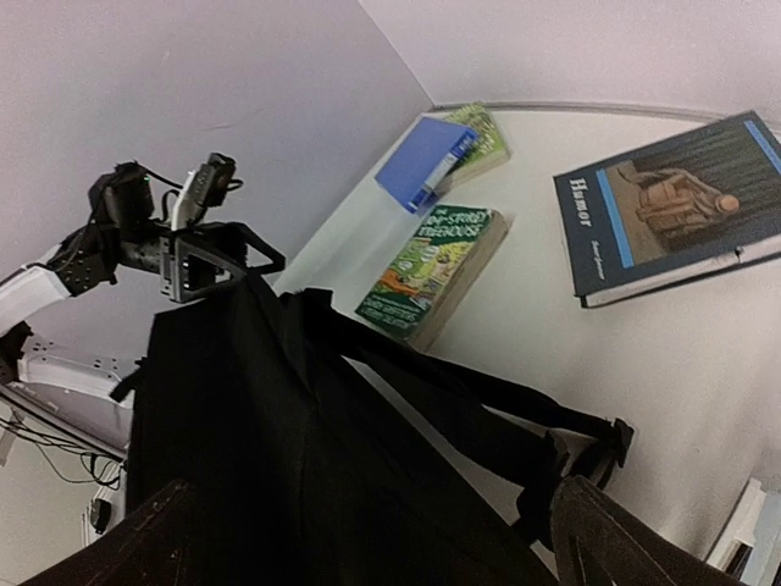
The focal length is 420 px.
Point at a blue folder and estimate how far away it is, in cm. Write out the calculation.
Position in the image: (427, 159)
Opposite edges: (394, 198), (454, 123)
Span in pixels = √((454 − 394)² + (198 − 123)²) = 96 px
Actual span ≈ 15.8 cm
Distance = focal length × actual span ÷ span in pixels = 420 × 15.8 ÷ 96 = 69.1 cm
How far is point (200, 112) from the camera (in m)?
0.659
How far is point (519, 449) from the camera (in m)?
0.269
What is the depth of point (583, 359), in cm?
35.8
